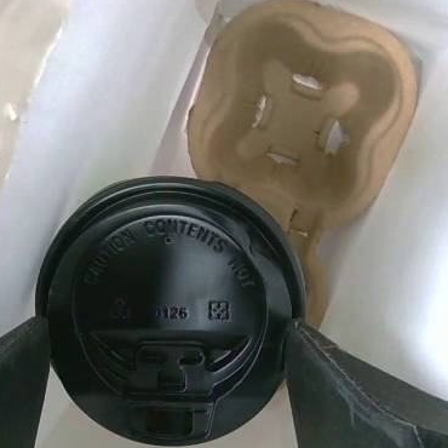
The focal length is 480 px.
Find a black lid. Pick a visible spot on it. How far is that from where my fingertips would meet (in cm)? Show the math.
Where the fingertips would meet: pixel (168, 330), depth ≈ 14.9 cm
Black lid: pixel (170, 283), depth ≈ 14.5 cm
Forward = object depth - fingertip depth = 14.5 - 14.9 = -0.4 cm
Right of the fingertips ≈ 0.1 cm
Down from the fingertips ≈ -1.5 cm
Straight-line distance = sqrt(forward^2 + right^2 + down^2) = sqrt((-0.4)^2 + 0.1^2 + (-1.5)^2) = 1.6 cm
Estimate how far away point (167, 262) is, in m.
0.145
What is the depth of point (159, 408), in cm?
14.1
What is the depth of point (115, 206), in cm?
14.1
